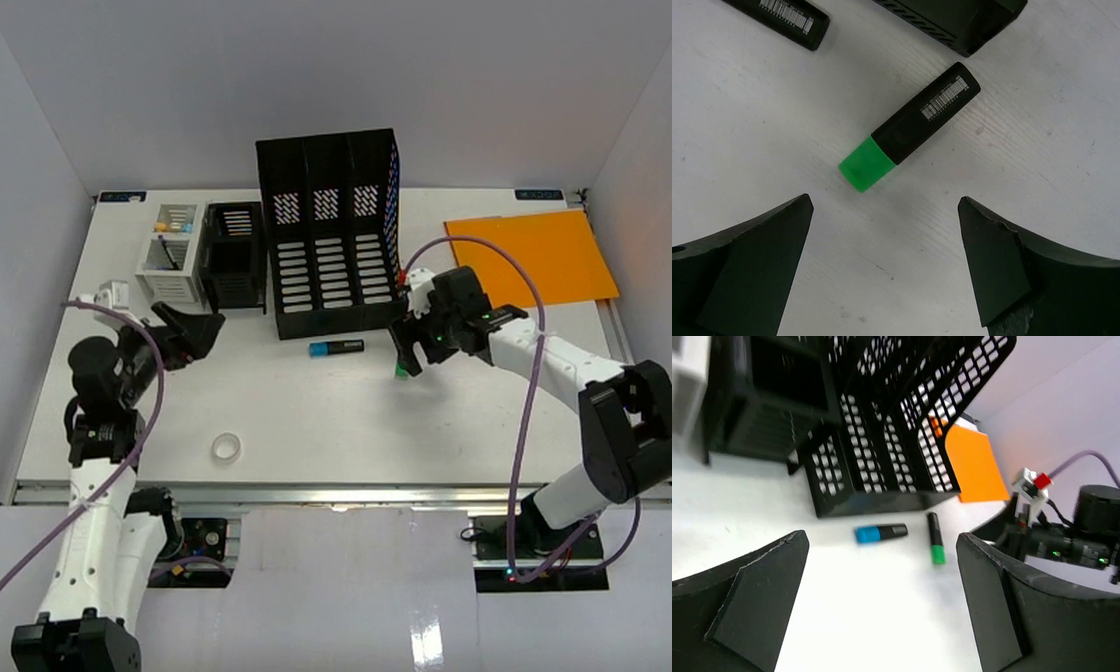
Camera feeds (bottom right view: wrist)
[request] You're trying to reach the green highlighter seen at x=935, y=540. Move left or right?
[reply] right
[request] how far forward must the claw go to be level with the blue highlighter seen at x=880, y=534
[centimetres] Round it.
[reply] 15 centimetres
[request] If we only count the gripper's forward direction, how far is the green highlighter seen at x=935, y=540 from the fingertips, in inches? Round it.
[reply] 8 inches
